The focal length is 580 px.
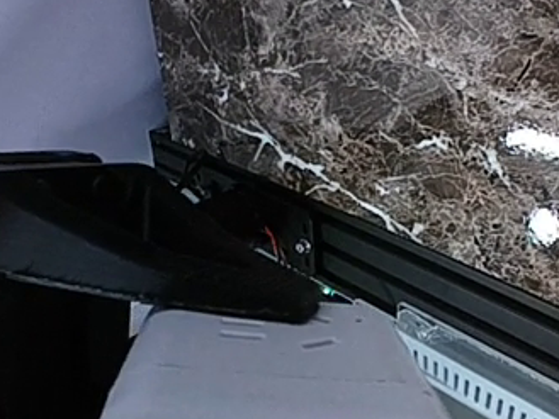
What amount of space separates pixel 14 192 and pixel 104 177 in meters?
0.035

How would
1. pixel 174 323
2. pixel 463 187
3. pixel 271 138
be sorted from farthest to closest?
pixel 271 138 > pixel 463 187 > pixel 174 323

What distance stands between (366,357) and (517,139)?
10.67 inches

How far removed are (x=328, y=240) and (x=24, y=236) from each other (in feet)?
1.348

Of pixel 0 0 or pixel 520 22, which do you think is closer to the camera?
pixel 520 22

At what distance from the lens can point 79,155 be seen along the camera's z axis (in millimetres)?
169

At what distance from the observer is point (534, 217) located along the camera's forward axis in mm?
336

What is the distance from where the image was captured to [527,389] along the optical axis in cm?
37.9

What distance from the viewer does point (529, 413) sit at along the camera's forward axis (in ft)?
1.257

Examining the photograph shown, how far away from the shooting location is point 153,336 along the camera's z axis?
0.100 meters

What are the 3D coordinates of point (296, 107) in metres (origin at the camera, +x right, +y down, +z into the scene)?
(0.014, -0.085, 0.483)

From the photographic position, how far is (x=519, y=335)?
14.69 inches

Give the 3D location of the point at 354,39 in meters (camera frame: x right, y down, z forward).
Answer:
(0.053, -0.122, 0.404)

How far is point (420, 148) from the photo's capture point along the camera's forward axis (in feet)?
1.288

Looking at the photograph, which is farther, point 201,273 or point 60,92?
point 60,92

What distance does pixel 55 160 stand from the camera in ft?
0.528

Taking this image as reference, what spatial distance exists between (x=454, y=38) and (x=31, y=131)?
0.483 meters

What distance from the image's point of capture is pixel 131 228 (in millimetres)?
153

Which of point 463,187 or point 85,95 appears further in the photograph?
point 85,95

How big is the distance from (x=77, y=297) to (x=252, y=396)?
0.098 m

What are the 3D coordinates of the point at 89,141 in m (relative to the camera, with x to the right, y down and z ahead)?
(-0.228, -0.083, 0.673)

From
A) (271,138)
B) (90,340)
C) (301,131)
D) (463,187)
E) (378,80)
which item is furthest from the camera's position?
(271,138)

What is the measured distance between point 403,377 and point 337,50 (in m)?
0.362
